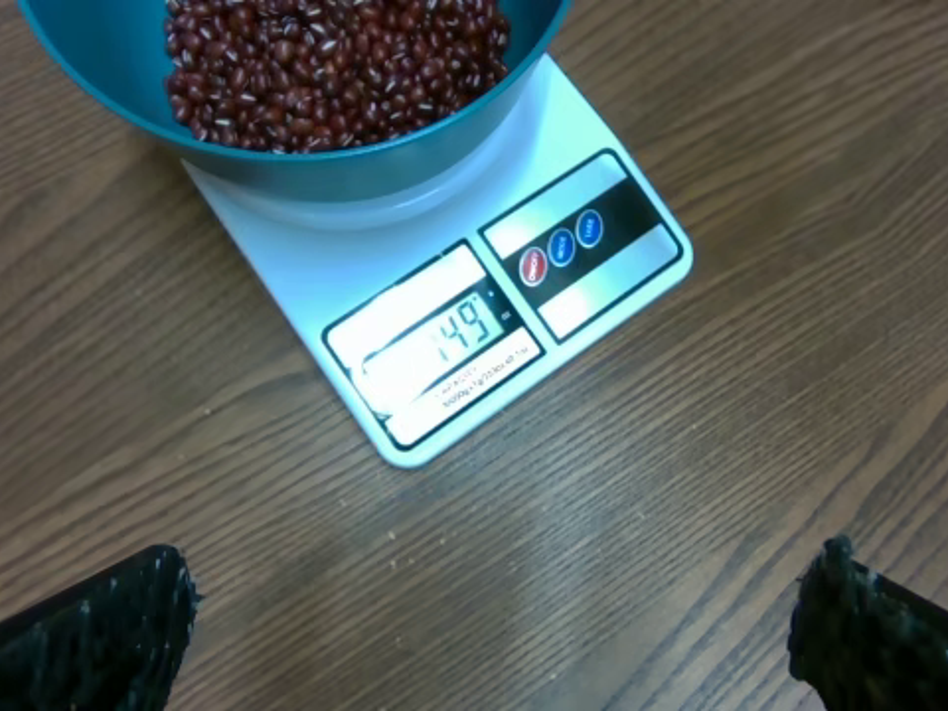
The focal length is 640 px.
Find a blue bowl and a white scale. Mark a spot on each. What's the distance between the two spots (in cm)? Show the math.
Blue bowl: pixel (101, 36), depth ~ 20.4 cm
White scale: pixel (449, 285), depth ~ 24.9 cm
Gap in the image plane ~ 13.2 cm
Depth gap = 24.9 - 20.4 = 4.5 cm
Distance = sqrt(gap in the image plane**2 + depth gap**2) = sqrt(13.2**2 + 4.5**2) = 13.9 cm
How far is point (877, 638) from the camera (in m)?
0.079
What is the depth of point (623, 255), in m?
0.260
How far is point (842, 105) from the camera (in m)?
0.304
